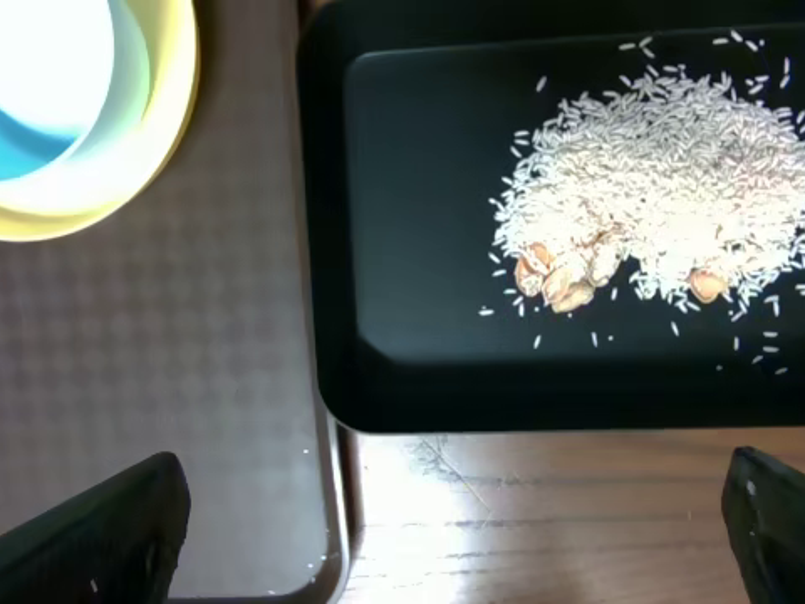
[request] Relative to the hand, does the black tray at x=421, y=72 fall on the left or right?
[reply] Left
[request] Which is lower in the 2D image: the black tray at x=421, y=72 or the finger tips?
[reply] The finger tips
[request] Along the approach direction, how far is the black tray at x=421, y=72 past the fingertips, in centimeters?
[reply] 21.0cm
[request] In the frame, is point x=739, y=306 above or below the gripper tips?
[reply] Above
